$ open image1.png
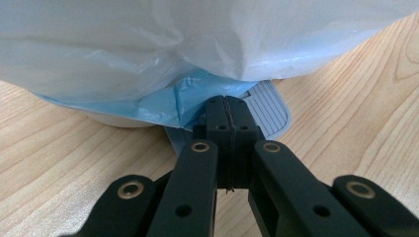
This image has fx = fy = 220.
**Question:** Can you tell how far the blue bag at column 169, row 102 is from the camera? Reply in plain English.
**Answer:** Roughly 8.5 centimeters.

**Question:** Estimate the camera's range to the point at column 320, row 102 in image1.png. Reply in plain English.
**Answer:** It's about 14.1 centimeters away.

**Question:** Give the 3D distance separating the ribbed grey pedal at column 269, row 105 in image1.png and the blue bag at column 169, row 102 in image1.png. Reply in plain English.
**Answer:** I'd say 6.2 centimeters.

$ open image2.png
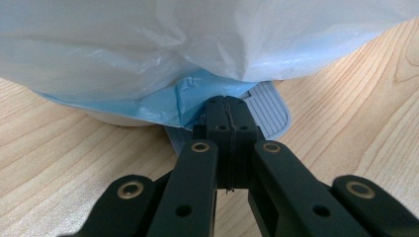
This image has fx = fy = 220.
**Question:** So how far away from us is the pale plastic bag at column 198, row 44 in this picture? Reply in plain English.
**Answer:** I'd say 6.5 centimeters.

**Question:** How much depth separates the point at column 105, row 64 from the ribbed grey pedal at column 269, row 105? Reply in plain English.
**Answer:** The ribbed grey pedal at column 269, row 105 is 6.1 centimeters farther back.

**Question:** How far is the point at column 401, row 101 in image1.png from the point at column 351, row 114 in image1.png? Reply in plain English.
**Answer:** About 4.2 centimeters.

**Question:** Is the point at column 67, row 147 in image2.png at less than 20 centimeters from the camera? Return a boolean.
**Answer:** true

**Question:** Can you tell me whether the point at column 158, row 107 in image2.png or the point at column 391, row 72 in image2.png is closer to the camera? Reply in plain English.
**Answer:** It looks like the point at column 158, row 107 in image2.png is nearer.

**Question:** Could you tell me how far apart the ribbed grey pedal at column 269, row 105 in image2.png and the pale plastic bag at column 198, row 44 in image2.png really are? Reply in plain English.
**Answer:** It's about 6.9 centimeters.

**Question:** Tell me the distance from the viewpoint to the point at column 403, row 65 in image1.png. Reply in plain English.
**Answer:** 16.4 centimeters.

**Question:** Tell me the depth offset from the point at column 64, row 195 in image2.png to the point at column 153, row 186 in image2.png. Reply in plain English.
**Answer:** Looks like -4.1 centimeters.

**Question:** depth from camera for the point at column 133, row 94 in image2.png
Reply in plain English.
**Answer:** The camera is 7.5 centimeters from the point at column 133, row 94 in image2.png.

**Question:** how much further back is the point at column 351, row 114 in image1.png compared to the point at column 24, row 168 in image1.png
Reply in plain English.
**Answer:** Depth difference is 3.0 centimeters.

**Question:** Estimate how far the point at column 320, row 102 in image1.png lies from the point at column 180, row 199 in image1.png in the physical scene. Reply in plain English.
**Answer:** They're about 12.3 centimeters apart.

